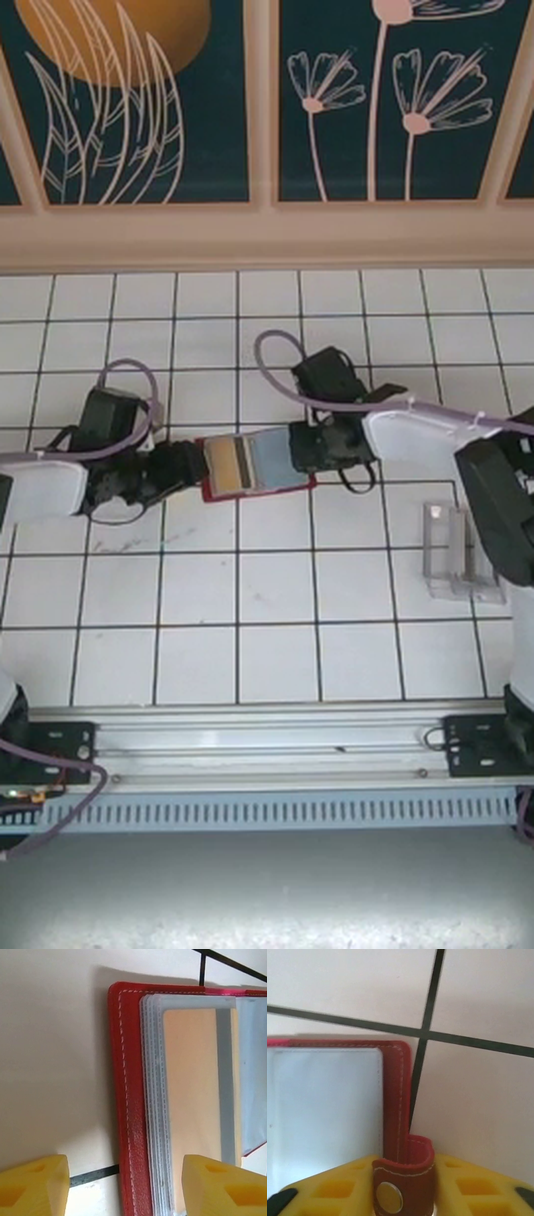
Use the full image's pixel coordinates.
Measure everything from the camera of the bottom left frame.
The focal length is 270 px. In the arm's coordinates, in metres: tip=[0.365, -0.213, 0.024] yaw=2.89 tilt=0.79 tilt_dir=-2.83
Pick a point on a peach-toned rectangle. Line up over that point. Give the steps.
Peach-toned rectangle: pixel (191, 1108)
Going straight down, the gripper lands at: (101, 1154)
Gap right in the picture ≈ 0.037 m
Gap up in the picture ≈ 0.015 m
Picture right, in the arm's axes = (cos(yaw), sin(yaw)) = (cos(2.89), sin(2.89)) = (-0.969, 0.249)
Picture up, in the arm's axes = (-sin(yaw), cos(yaw)) = (-0.249, -0.969)
Move = gap right × picture right + gap up × picture up = 0.037 × (-0.969, 0.249) + 0.015 × (-0.249, -0.969) = (-0.040, -0.005) m
Target = tip + move = (0.365, -0.213) + (-0.040, -0.005) = (0.325, -0.218) m
Length of the move = √((-0.040)² + (-0.005)²) = 0.040 m
Already lined up (within 0.02 m)? 0.040 ≥ 0.02, so no
